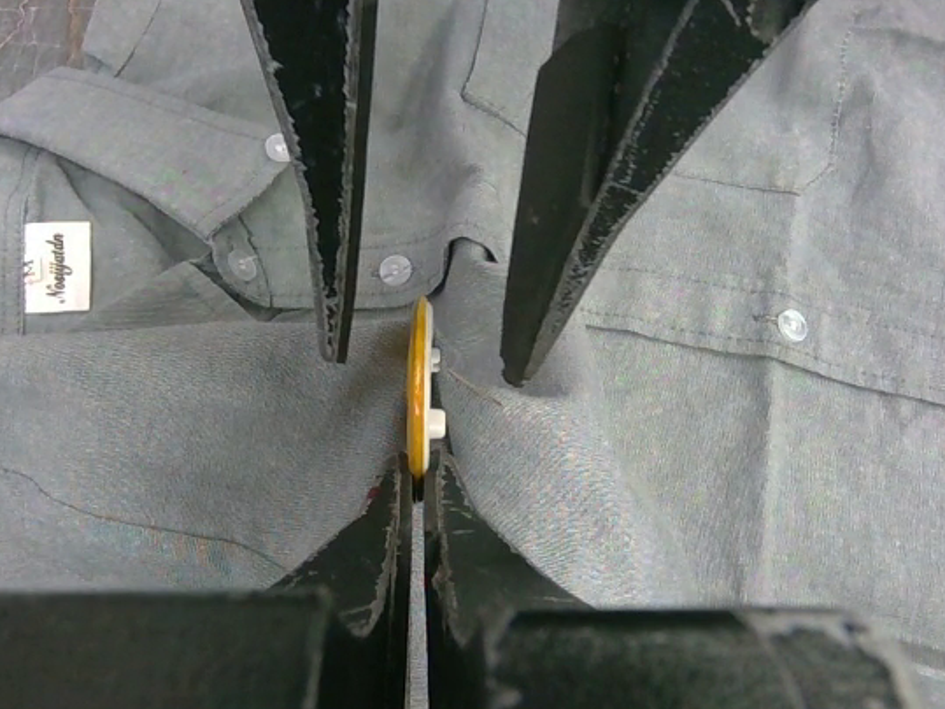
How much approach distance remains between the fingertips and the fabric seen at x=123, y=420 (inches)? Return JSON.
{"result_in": 0.8}
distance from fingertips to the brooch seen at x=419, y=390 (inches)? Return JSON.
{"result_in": 1.0}
